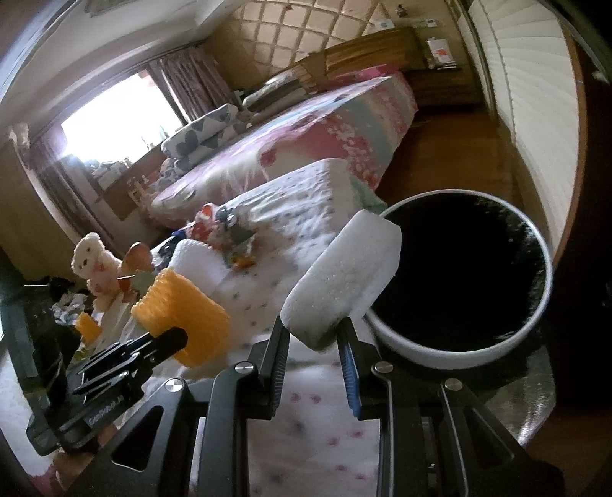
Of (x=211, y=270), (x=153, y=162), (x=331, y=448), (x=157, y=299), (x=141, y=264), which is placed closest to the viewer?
(x=331, y=448)

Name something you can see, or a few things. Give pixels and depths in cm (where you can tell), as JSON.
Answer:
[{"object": "black-lined bin", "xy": [459, 350]}, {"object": "orange foam net", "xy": [184, 317]}, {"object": "white foam block", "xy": [344, 279], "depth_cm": 10.9}]

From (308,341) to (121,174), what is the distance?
292.3 centimetres

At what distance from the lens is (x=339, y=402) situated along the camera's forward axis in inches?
5.10

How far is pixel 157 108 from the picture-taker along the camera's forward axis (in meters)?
2.09

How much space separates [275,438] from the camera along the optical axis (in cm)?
12.4

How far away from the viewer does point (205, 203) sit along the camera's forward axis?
1.01 metres

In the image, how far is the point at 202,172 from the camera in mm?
1080

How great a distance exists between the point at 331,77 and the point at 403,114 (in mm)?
1244

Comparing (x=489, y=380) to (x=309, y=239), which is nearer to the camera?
(x=489, y=380)

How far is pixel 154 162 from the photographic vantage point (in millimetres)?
2135

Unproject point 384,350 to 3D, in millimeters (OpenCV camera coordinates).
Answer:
(60, 70, 174)

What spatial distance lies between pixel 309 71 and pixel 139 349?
9.406ft

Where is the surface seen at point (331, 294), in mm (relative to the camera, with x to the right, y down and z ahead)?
(10, 15, 108)

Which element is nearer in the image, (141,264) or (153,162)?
(141,264)

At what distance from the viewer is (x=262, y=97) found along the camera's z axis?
1.61 metres

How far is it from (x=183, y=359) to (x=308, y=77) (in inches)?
112.27

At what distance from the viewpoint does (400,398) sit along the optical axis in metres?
0.06
